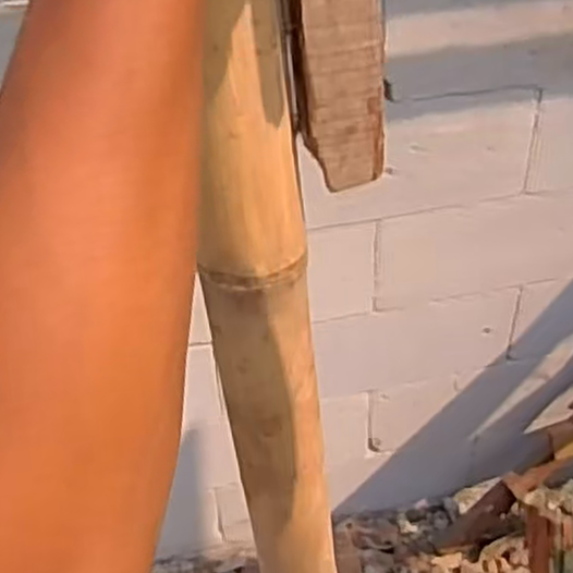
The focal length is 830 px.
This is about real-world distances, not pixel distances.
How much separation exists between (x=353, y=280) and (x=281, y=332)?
1.082 m

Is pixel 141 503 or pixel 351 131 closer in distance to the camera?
pixel 141 503

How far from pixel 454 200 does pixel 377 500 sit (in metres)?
0.823

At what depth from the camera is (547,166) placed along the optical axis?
1.454 meters

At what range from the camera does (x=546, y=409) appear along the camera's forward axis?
1.847m

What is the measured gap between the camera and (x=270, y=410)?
1.565 ft

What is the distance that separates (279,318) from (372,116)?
11.6 cm

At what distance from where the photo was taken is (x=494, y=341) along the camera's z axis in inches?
66.64

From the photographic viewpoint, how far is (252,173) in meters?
0.393

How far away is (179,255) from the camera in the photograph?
24.7 cm

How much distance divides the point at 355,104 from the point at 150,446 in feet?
0.671

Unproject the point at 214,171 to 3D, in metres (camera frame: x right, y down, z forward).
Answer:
(-0.032, -0.049, 0.387)

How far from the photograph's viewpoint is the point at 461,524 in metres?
1.915

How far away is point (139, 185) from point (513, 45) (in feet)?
3.897

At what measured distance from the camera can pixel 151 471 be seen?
248 mm

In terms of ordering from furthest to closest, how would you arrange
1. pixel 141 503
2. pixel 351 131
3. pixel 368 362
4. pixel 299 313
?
pixel 368 362, pixel 299 313, pixel 351 131, pixel 141 503

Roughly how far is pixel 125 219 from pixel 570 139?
132.4 cm

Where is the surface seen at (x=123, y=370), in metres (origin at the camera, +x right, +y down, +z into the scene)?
(-0.044, 0.024, 0.230)

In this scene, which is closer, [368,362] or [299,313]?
[299,313]

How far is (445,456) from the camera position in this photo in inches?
75.63

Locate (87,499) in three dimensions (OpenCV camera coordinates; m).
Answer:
(-0.055, 0.059, 0.226)

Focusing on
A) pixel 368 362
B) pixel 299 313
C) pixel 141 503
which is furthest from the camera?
pixel 368 362
